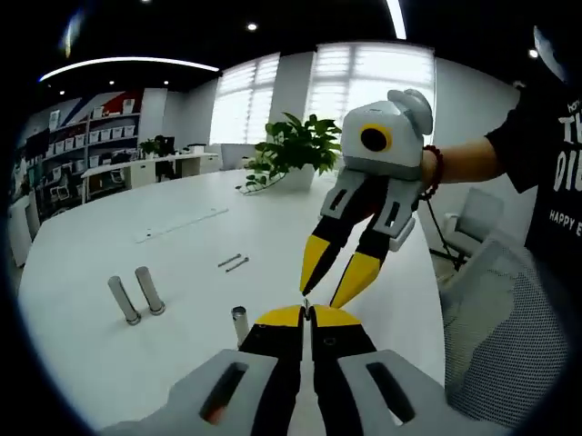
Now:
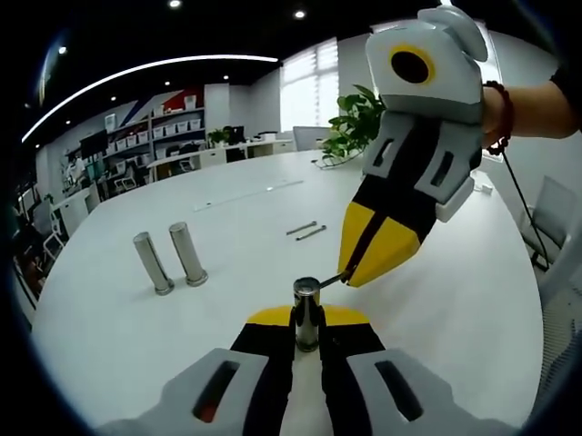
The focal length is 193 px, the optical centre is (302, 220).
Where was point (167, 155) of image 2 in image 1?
[100, 164]
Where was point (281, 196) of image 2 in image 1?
[211, 227]
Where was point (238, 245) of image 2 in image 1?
[182, 277]
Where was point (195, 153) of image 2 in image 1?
[127, 164]
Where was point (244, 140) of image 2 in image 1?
[173, 152]
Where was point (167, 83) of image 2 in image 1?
[112, 82]
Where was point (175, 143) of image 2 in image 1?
[108, 151]
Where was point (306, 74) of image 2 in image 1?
[243, 86]
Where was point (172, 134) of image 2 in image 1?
[106, 140]
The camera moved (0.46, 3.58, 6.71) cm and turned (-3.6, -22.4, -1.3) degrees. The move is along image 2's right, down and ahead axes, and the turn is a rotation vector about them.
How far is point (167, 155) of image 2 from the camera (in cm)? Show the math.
Same point in image 1: (100, 164)
Lens distortion: too large to triangulate
Depth by eye ≈ 376.5 cm
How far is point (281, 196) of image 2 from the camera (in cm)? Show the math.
Same point in image 1: (211, 227)
Lens distortion: too large to triangulate
Depth by eye ≈ 40.4 cm
